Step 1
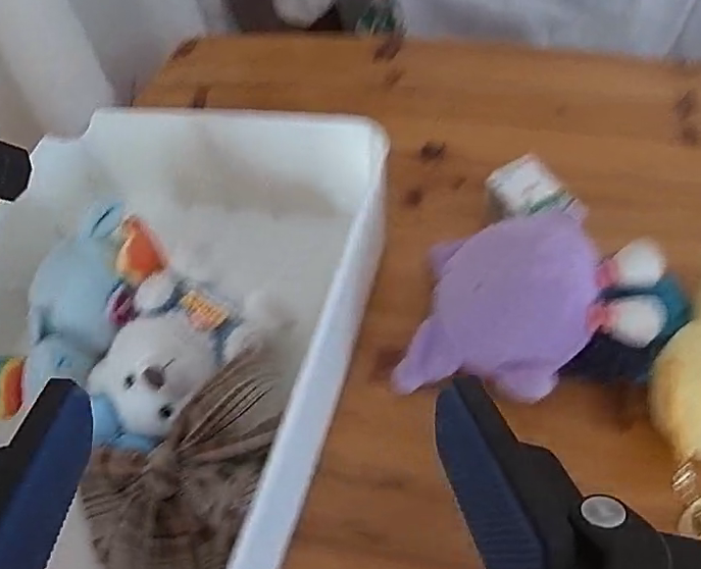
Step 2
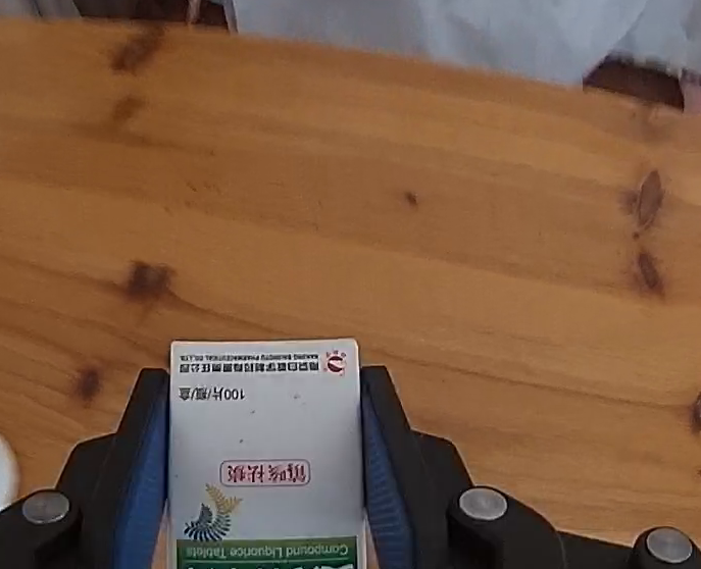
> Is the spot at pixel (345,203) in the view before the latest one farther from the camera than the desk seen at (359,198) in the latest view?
Yep
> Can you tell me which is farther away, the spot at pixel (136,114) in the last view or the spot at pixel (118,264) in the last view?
spot at pixel (136,114) in the last view
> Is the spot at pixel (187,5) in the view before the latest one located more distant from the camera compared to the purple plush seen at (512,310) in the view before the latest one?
Yep
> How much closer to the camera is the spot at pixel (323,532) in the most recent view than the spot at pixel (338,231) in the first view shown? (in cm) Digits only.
30.7
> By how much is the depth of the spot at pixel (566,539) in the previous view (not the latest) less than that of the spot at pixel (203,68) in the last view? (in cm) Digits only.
22.4
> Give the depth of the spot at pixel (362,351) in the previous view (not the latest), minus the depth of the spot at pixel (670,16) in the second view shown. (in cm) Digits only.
-11.2
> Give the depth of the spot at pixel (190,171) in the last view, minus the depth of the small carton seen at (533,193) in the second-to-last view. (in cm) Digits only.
-10.6
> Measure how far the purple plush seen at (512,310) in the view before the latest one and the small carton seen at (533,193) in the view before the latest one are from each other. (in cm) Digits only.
10.4
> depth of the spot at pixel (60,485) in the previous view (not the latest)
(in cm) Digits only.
9.2
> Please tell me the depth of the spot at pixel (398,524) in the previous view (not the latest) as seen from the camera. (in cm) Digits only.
29.8
